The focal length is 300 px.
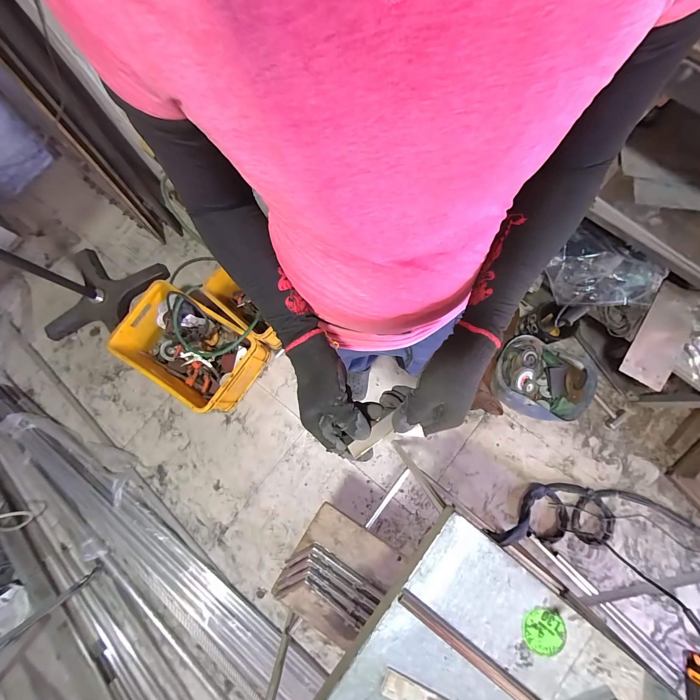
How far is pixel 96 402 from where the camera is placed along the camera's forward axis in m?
1.500

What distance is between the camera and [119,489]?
1.346 metres

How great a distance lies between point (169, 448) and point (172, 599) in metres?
0.639

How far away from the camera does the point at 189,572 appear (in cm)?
126.7

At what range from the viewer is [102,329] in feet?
5.052

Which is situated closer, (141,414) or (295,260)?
(295,260)

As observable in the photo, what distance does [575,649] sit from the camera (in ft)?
1.558

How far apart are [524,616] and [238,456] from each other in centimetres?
119.8

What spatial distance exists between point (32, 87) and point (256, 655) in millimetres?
2120

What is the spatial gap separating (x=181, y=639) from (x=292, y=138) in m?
1.834

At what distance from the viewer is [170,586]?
1360 mm

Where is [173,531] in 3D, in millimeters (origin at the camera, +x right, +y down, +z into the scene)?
(-774, 797, 1325)

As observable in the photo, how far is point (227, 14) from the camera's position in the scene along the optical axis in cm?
15.1

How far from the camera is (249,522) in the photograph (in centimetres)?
136.0

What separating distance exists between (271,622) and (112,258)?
6.380 feet

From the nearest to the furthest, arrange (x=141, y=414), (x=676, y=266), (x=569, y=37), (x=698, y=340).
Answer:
1. (x=569, y=37)
2. (x=676, y=266)
3. (x=698, y=340)
4. (x=141, y=414)

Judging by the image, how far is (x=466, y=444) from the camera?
137.2 cm

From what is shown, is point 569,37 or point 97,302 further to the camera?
point 97,302

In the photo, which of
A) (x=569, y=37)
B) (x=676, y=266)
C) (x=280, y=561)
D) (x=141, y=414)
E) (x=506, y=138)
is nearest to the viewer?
(x=569, y=37)

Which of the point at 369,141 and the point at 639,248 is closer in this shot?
the point at 369,141

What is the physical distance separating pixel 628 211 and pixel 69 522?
2357 mm

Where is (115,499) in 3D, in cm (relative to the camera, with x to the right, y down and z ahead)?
(-102.2, 64.9, 131.6)

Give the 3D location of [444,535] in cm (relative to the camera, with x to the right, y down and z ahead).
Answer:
(15.9, 31.3, 51.0)
